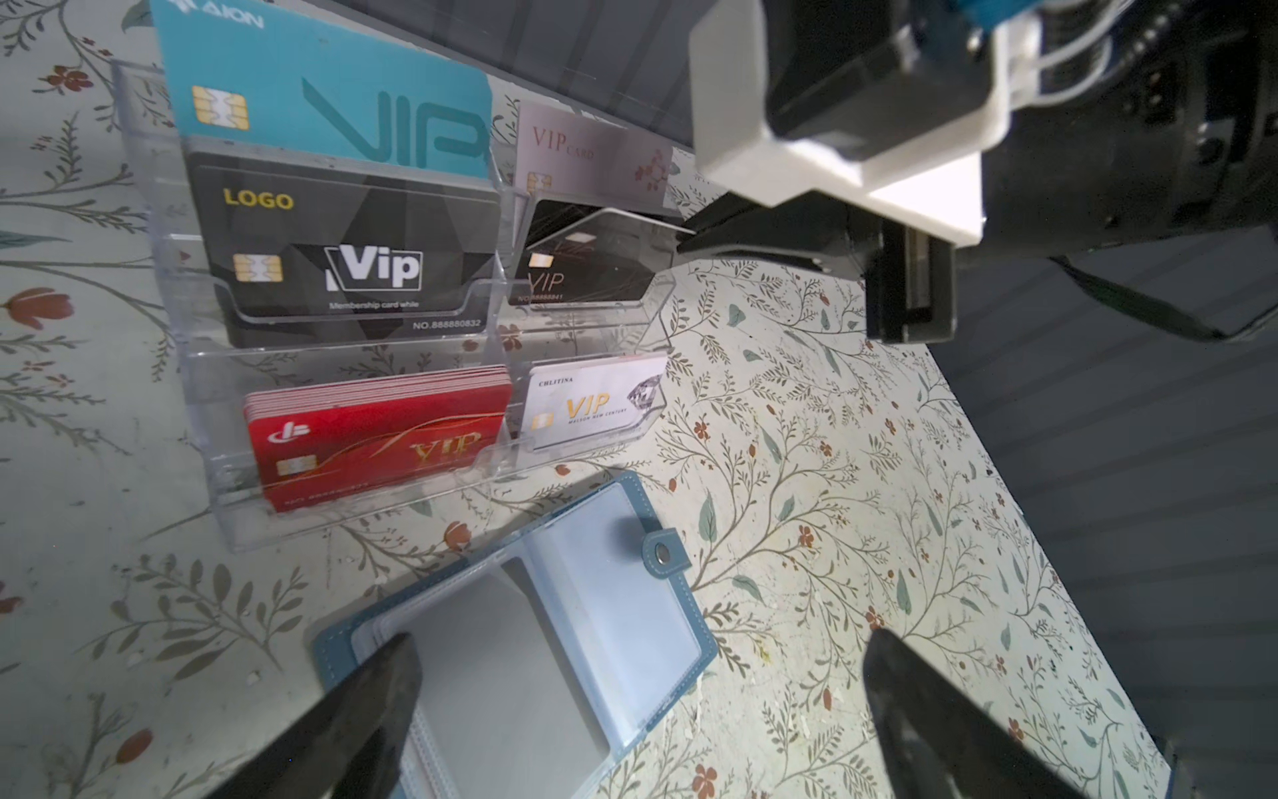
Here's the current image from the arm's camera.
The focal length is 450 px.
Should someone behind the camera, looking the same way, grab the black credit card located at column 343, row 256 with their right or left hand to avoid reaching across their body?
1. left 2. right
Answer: 1
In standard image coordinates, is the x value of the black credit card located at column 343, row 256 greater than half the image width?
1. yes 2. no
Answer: 2
